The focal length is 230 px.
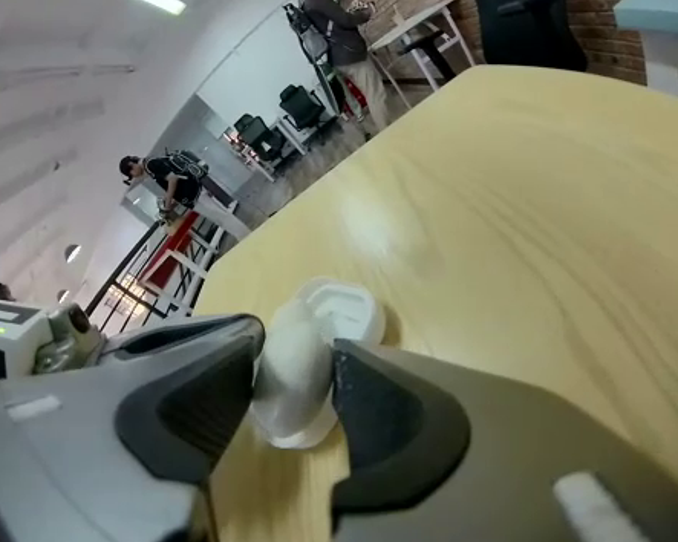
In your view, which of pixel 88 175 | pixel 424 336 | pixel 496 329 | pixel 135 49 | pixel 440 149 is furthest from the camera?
pixel 88 175

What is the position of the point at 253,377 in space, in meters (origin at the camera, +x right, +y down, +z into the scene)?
(-0.034, 0.046, 0.092)

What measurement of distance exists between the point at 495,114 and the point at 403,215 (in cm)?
15.7

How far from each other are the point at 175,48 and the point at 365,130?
12.177ft

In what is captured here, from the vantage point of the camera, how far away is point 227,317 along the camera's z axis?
13.3 cm

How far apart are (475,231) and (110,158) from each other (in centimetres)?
616.4

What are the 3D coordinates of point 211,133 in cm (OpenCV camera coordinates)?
(-257.0, -279.6, 371.0)

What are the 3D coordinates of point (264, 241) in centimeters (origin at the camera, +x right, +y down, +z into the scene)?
(-12.2, -4.7, 35.9)

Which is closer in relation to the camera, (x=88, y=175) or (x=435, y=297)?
(x=435, y=297)

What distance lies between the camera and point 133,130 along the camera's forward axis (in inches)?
112.99

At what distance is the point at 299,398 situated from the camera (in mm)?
85

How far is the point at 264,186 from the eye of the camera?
155.25 inches

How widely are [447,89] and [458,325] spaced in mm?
347

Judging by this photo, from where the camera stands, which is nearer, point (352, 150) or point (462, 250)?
point (462, 250)

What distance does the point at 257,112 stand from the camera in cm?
332.8

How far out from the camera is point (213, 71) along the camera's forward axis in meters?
2.631

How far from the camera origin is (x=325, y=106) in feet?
10.789

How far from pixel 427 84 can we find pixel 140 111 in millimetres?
4973

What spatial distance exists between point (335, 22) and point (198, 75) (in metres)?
3.412

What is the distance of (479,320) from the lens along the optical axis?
0.125 m

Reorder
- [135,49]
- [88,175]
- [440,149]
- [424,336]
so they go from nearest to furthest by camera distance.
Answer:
[424,336] → [440,149] → [135,49] → [88,175]

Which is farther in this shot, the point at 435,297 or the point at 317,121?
the point at 317,121

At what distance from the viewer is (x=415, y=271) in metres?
0.168
